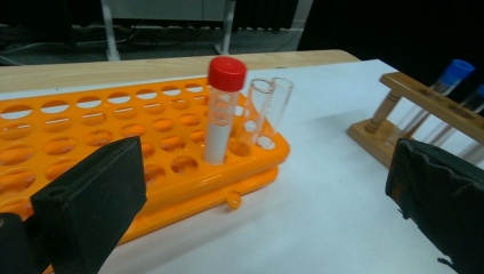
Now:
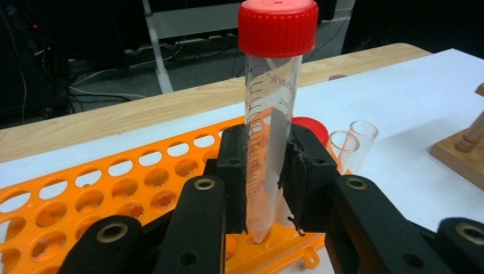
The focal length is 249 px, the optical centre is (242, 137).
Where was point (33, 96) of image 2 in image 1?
out of view
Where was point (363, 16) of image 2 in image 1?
[316, 28]
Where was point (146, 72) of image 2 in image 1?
[95, 52]
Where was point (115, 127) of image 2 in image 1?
[53, 84]
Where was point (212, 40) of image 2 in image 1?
[172, 30]
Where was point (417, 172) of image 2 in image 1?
[334, 146]
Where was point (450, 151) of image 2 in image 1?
[361, 132]
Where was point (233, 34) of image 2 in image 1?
[193, 28]
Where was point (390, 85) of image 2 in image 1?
[325, 79]
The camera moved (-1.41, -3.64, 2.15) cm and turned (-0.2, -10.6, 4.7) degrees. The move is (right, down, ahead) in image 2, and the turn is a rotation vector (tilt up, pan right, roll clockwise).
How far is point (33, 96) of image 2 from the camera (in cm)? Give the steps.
In image 1: out of view, so can't triangulate
Depth ≈ 113.2 cm
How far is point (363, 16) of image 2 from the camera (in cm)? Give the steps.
In image 1: (316, 28)
Lens distortion: small
With the camera's turn undone = (316, 28) rotated by (0.2, 10.6, -4.7) degrees = (360, 11)
Shift in y = 11 − 16 = -5 px, too small to triangulate
Depth ≈ 128.4 cm
